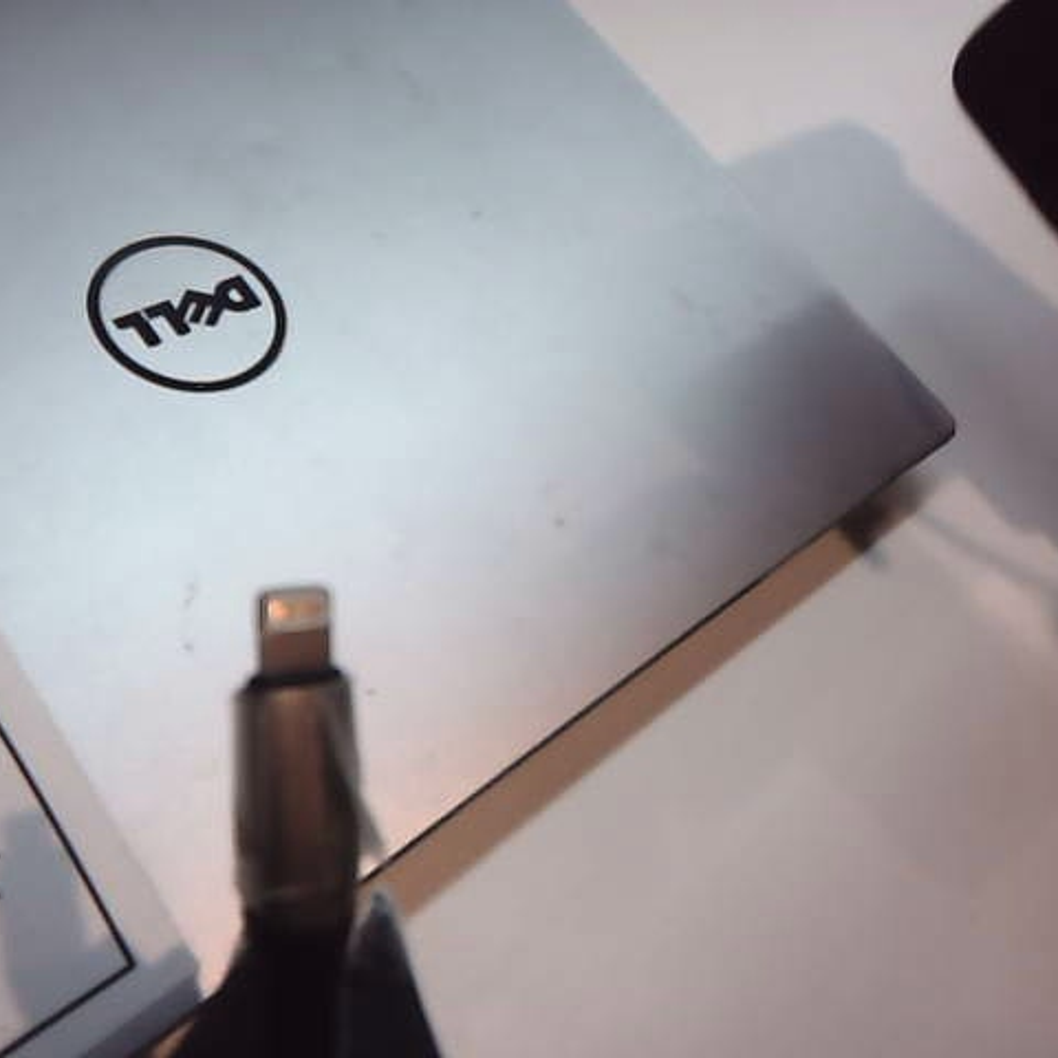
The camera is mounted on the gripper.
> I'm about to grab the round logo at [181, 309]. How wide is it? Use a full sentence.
The estimated width of the round logo at [181, 309] is 4.0 cm.
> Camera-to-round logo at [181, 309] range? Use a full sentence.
From the lens, the round logo at [181, 309] is about 21.0 cm away.
